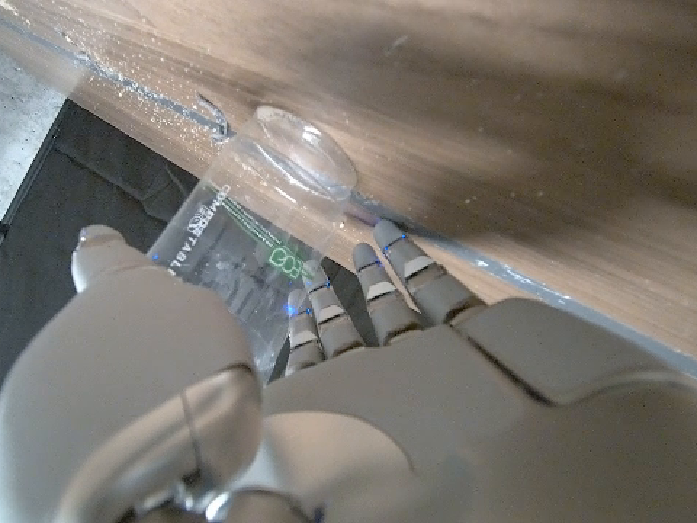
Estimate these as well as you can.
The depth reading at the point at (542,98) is 7.5 cm.
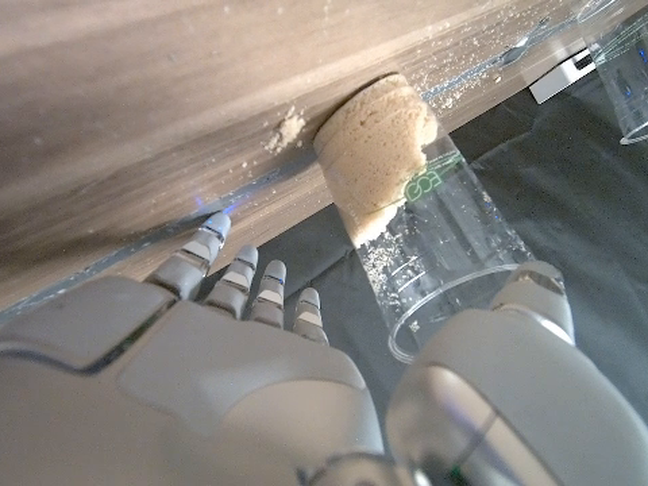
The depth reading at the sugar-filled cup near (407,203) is 15.3 cm.
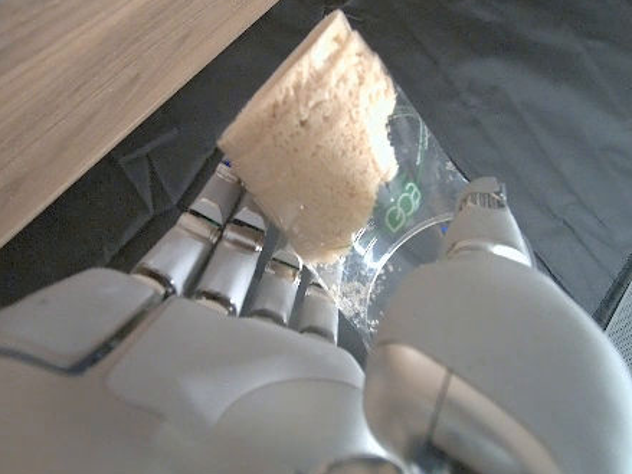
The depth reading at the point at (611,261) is 72.9 cm.
